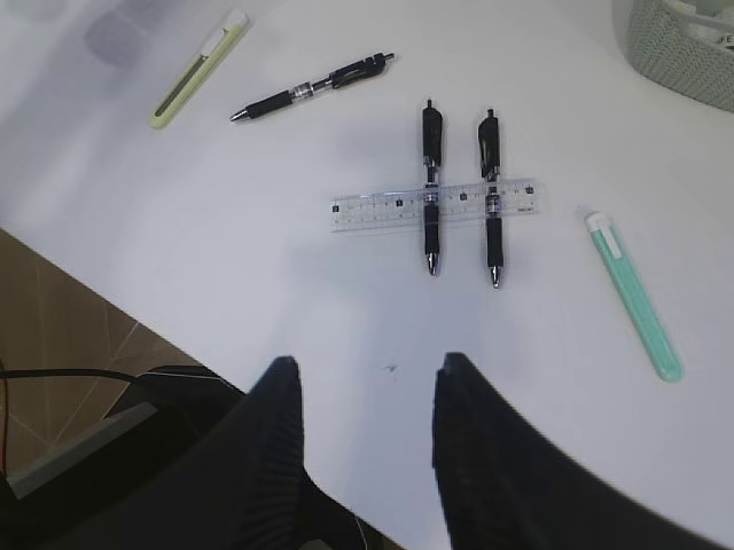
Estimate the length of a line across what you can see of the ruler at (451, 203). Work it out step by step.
Real span ≈ 16.2 cm
Opposite edges: (331, 216), (537, 195)
Span in pixels = √((537 − 331)² + (216 − 195)²) = 207 px
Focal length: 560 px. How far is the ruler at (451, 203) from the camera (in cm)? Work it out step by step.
Depth = focal length × real span ÷ span in pixels = 560 × 16.2 ÷ 207 = 43.8 cm
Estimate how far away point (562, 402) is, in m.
0.40
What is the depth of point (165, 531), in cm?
6.1
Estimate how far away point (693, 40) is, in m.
0.38
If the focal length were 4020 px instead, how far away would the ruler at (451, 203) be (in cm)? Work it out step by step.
Depth = focal length × real span ÷ span in pixels = 4020 × 16.2 ÷ 207 = 314.6 cm
